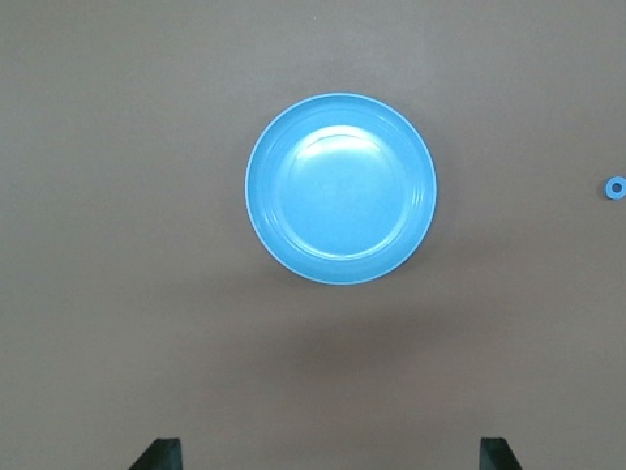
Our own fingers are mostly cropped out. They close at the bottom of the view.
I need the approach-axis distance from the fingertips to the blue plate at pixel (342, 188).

15.2 inches.

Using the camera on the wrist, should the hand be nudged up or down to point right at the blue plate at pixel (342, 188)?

Up.

